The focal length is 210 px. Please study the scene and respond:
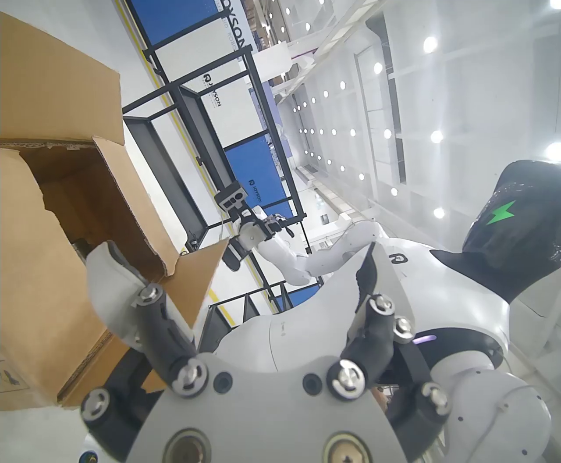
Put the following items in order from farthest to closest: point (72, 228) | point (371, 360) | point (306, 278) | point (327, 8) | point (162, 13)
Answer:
point (327, 8)
point (162, 13)
point (306, 278)
point (72, 228)
point (371, 360)

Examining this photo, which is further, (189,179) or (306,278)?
(189,179)

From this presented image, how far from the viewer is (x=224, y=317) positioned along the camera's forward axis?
2063 millimetres

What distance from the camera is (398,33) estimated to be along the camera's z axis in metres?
3.706

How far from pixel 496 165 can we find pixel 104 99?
5370 millimetres

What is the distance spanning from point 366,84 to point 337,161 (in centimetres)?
203.7

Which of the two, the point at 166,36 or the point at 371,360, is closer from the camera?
the point at 371,360

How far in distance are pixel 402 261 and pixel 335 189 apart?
633.1 centimetres

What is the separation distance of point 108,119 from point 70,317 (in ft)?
0.986

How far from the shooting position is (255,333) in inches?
21.85

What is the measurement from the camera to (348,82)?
4.927m

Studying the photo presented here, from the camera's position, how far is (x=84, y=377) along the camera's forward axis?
0.602ft

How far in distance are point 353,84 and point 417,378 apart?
635.0 cm

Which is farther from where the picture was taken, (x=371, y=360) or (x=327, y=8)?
(x=327, y=8)

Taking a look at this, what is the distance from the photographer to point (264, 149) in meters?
3.014

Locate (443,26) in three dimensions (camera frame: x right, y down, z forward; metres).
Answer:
(2.980, -3.541, 3.108)

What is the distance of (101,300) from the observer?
73 mm

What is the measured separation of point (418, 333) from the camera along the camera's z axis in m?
0.321

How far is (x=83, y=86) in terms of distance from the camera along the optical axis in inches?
10.20

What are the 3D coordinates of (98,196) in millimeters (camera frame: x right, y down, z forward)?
(-320, -74, 383)

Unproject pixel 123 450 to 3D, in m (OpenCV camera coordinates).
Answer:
(-0.040, 0.060, 0.052)

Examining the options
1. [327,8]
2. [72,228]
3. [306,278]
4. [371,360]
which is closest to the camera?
[371,360]

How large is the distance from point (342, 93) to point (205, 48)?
400.7cm
